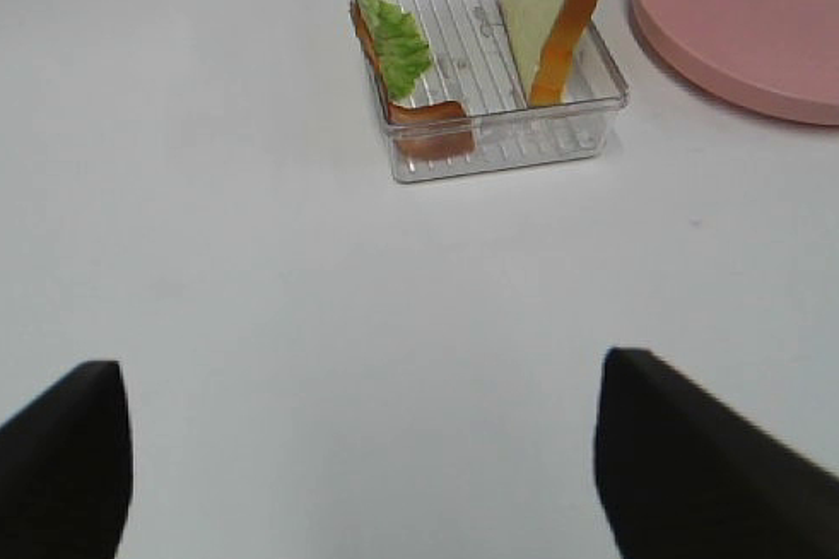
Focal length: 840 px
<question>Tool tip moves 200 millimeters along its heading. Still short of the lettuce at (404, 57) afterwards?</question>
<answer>yes</answer>
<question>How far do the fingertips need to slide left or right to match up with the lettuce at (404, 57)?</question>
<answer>right by 3.4 centimeters</answer>
